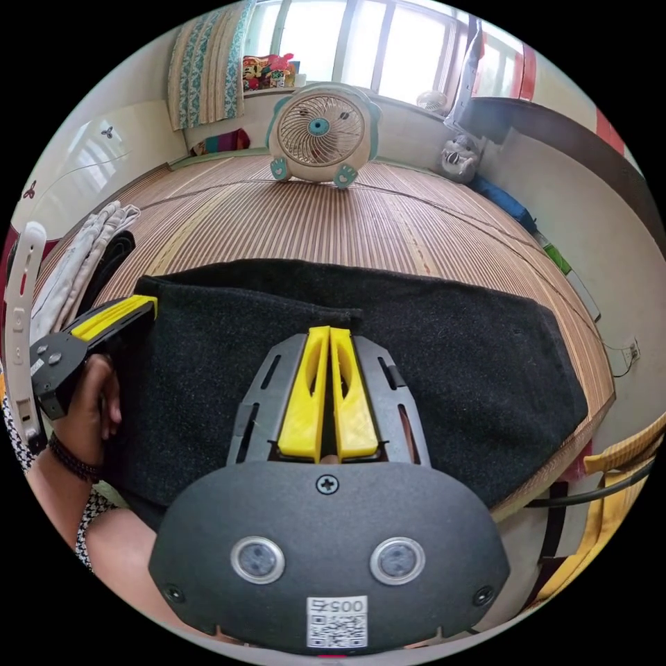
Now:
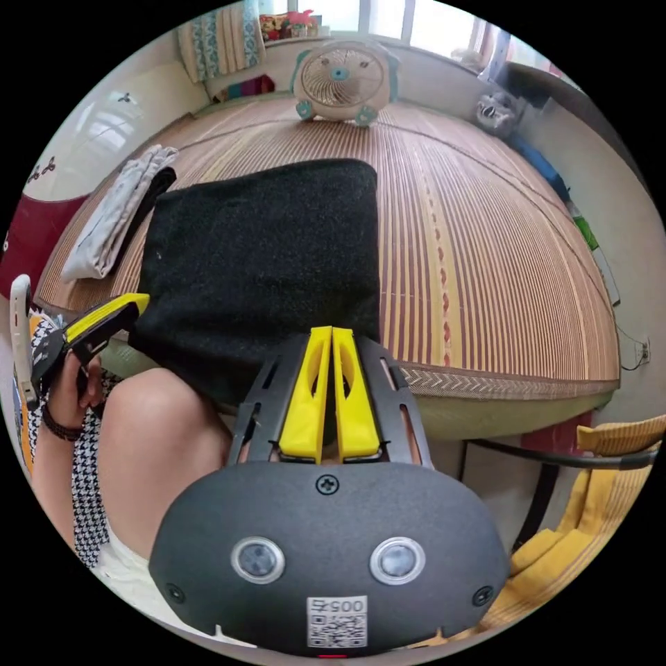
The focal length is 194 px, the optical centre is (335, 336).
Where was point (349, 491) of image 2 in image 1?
on the gripper
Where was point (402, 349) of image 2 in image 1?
hidden
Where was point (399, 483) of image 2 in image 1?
on the gripper
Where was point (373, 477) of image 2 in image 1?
on the gripper
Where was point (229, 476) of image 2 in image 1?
on the gripper
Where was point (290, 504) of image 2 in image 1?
on the gripper
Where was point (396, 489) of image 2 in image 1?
on the gripper
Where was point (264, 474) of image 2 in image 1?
on the gripper
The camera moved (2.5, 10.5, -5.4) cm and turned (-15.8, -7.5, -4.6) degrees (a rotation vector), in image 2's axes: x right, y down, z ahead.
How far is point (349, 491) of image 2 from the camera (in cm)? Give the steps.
In image 1: it moves with the camera, so can't triangulate
Depth ≈ 4.3 cm
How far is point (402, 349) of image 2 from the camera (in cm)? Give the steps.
In image 1: hidden, so can't triangulate
Depth ≈ 21.1 cm
